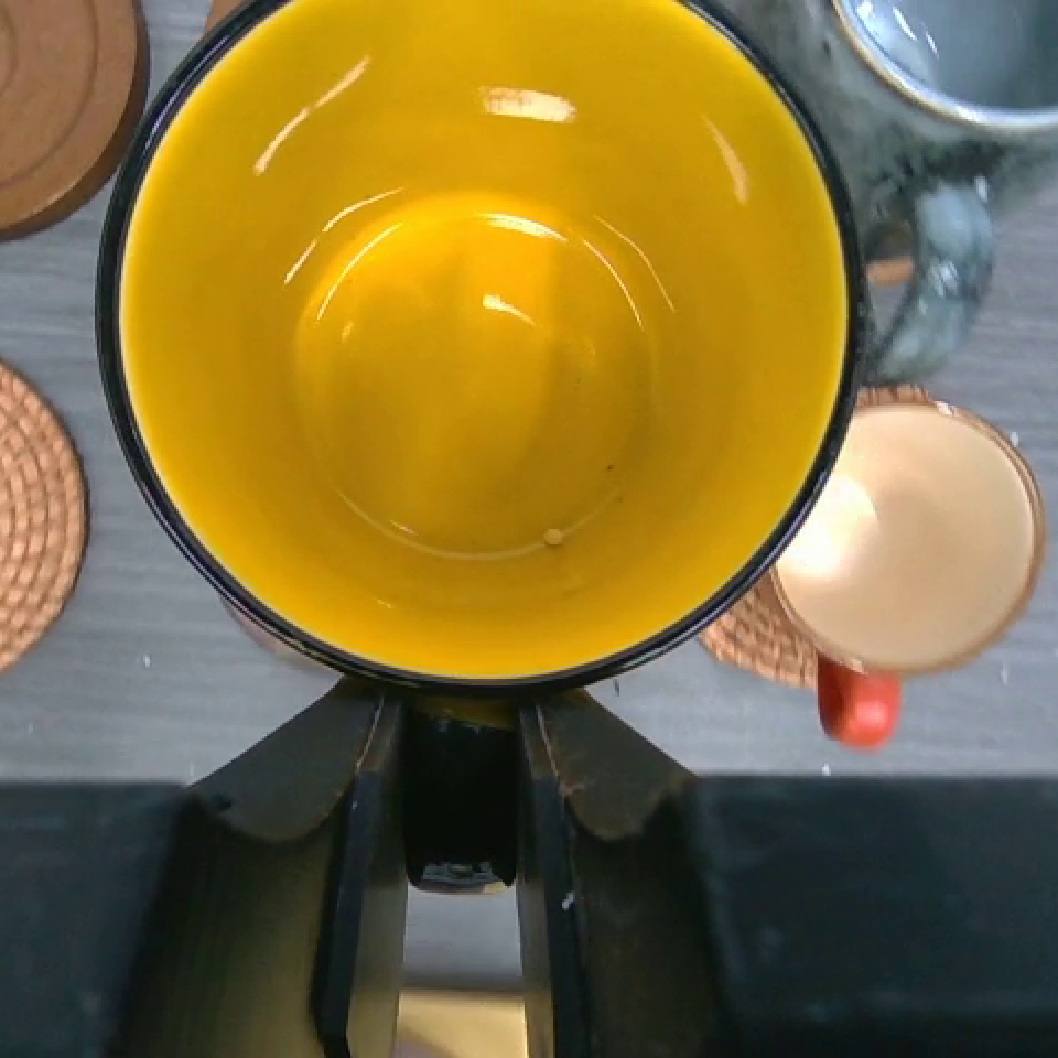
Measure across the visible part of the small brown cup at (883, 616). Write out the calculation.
Physical span ≈ 8.2 cm
Opposite edges: (825, 726), (987, 423)
Span in pixels = √((987 - 825)² + (726 - 423)²) = 344 px
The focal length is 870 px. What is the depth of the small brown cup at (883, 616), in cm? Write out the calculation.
Depth = focal length × physical span / span in pixels = 870 × 8.2 / 344 = 20.7 cm
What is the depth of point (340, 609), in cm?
11.0
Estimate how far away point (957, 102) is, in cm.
16.6
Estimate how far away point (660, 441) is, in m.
0.125
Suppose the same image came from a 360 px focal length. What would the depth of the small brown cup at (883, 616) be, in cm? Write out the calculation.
Depth = focal length × physical span / span in pixels = 360 × 8.2 / 344 = 8.6 cm
